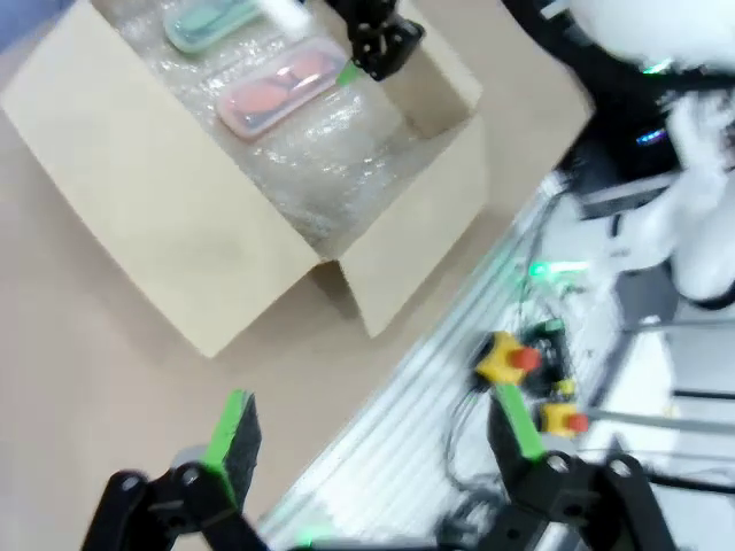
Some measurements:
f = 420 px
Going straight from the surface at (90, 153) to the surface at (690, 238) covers 33 in.
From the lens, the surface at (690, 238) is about 22 in away.
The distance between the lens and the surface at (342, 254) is 13 in.
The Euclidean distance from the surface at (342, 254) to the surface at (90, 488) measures 13 in.
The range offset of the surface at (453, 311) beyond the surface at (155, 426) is 14 in.
